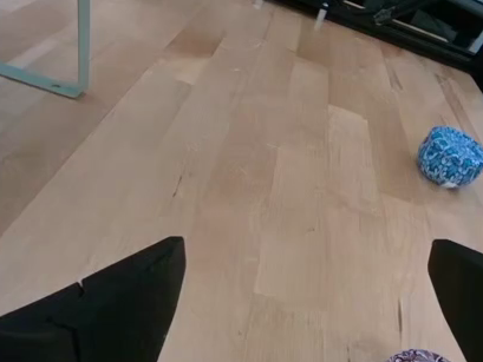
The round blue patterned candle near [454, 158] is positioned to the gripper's right.
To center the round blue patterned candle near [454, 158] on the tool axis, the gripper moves 0.16 m to the right and 0.04 m down.
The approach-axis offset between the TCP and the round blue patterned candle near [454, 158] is 0.26 m.
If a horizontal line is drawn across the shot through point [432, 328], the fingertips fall above it.
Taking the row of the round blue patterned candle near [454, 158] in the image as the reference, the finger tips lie below it.
